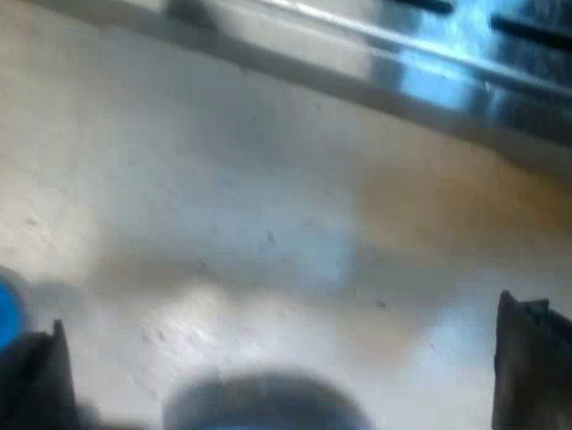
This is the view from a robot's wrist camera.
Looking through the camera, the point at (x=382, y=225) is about 30 cm away.
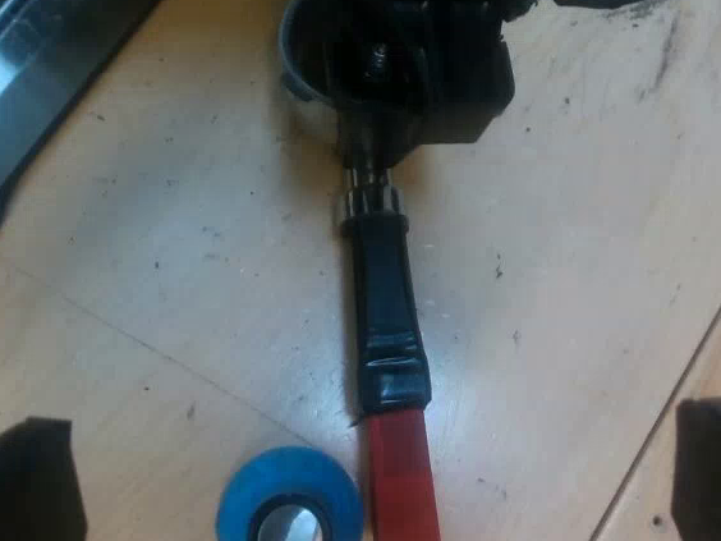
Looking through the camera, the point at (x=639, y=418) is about 30 cm away.
